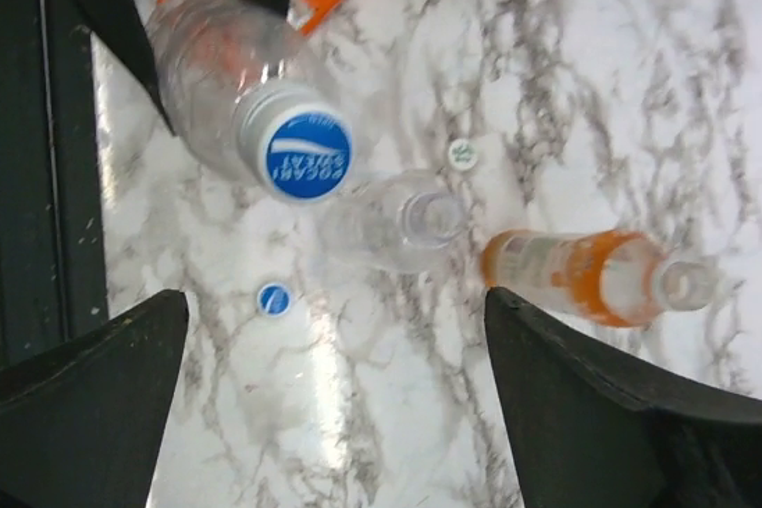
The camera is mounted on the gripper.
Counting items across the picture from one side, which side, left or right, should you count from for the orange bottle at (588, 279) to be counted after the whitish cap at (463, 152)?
left
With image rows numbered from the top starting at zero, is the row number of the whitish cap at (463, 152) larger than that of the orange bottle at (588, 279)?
no
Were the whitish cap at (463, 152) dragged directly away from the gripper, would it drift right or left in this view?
right
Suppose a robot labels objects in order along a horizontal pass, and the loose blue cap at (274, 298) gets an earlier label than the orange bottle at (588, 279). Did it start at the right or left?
left
